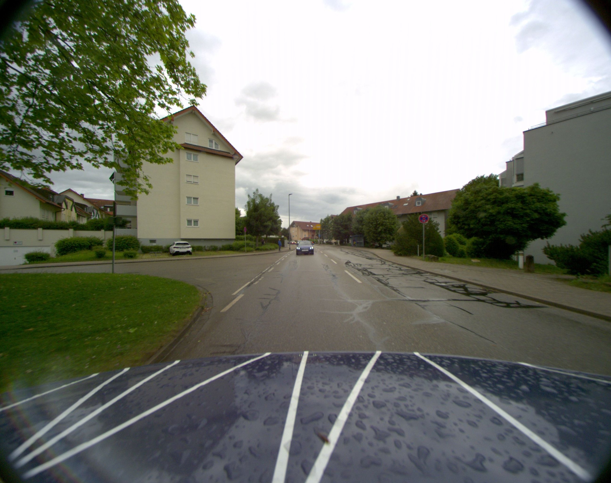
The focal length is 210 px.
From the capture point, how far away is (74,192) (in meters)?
60.9

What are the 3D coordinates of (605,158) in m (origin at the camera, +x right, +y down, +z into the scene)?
(21.80, -6.18, 15.63)

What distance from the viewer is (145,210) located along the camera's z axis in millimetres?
24921

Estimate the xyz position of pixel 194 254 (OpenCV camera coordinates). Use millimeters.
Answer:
(-12514, 1155, 23985)

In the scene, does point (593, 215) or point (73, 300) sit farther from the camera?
point (593, 215)

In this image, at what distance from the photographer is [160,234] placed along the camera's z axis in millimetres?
25743

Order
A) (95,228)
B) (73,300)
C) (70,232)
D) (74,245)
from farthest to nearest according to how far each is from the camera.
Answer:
(95,228), (70,232), (74,245), (73,300)

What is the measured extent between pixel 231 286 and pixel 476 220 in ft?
47.6

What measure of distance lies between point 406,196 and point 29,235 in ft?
219

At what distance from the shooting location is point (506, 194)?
39.0ft

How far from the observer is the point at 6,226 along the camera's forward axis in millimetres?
22702

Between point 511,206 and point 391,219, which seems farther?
point 391,219

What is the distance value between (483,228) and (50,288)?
61.7ft

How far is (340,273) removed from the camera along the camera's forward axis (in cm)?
988

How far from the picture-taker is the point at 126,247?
21.9 metres

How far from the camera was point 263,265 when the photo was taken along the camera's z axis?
1428 cm

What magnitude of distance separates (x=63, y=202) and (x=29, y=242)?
75.9ft

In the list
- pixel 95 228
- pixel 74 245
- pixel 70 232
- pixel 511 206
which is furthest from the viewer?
pixel 95 228

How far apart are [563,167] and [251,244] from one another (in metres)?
30.2

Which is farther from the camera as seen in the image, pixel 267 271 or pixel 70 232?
pixel 70 232

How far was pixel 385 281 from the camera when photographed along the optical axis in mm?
8272

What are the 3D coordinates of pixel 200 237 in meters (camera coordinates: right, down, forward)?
(-13.76, -0.82, 27.70)

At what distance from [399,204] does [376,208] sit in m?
23.2
